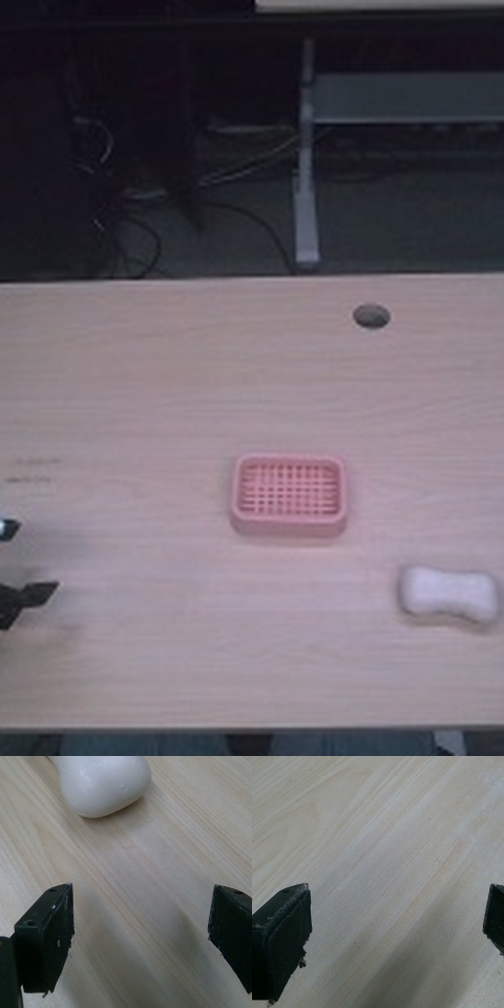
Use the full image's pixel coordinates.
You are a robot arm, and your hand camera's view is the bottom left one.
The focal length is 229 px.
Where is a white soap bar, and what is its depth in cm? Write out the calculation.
Position in the image: (105, 781)
Endpoints: (61, 787), (146, 787)
Apparent size = 146 − 61 = 85 px
Actual size ≈ 4.6 cm
Depth = focal length × actual size ÷ apparent size = 229 × 4.6 ÷ 85 = 12.4 cm
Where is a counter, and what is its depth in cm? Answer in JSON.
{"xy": [211, 835], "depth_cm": 14.2}
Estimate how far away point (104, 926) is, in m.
0.125
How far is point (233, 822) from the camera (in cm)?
14.4
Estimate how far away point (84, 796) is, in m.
0.118
